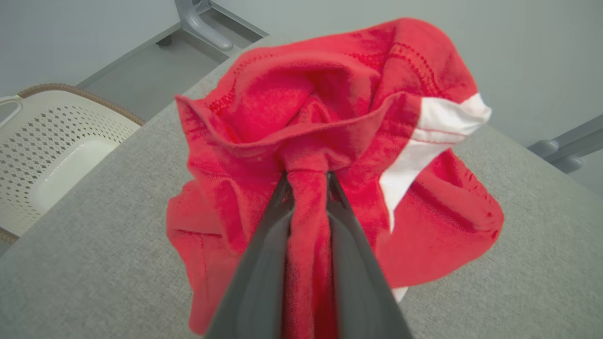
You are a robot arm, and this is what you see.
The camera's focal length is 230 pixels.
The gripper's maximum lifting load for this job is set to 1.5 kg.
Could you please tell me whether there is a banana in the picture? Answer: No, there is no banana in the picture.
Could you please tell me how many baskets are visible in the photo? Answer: Just one basket.
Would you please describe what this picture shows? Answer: A dark gripper is holding a bunched-up red cloth item with a white section above a grey surface, with part of a pale perforated basket at the left.
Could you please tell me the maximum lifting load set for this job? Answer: 1.5 kg
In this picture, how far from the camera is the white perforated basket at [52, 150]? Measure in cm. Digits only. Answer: 44.0
